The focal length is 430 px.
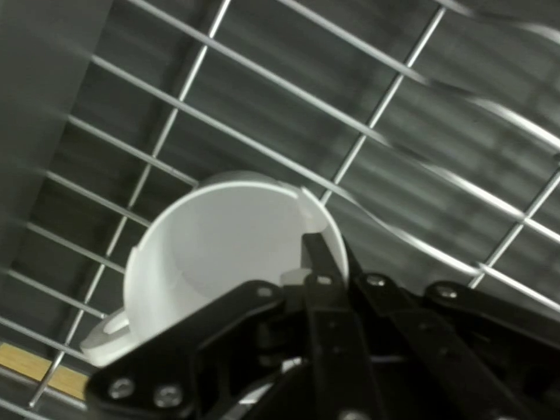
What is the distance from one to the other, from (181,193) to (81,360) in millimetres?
127

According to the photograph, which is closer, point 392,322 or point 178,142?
point 392,322

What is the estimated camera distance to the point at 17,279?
240 mm

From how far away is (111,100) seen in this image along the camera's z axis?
0.705 ft

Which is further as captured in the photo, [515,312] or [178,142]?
[178,142]

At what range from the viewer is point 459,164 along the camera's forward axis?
9.52 inches

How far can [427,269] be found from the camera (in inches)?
10.25

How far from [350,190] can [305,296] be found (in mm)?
130

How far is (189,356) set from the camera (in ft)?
0.30

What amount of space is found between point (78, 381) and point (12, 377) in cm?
3.8

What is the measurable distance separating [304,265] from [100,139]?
133 millimetres

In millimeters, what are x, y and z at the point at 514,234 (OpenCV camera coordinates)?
(133, 14, 254)

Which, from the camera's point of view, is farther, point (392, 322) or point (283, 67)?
point (283, 67)

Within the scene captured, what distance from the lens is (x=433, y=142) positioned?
23.7 centimetres

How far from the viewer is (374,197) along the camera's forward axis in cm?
24.4

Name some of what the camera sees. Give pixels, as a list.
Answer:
- white mug (233, 251)

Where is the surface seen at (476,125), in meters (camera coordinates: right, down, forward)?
(0.104, -0.045, 0.236)

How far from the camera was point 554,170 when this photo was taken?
24.7 cm
